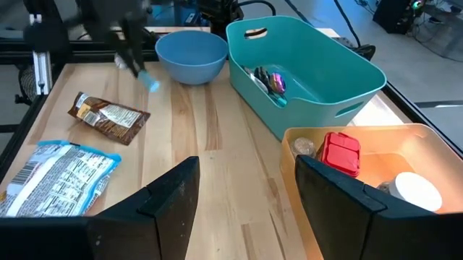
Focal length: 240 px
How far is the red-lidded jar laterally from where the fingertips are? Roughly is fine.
right: 0.13 metres
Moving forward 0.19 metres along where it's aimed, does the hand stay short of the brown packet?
yes
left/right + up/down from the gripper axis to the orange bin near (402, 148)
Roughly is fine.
right: 0.29 metres / down: 0.12 metres
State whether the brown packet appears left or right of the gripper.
left
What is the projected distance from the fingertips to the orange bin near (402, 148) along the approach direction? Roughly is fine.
about 0.28 metres
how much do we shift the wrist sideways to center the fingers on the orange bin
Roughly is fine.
right: 0.29 metres
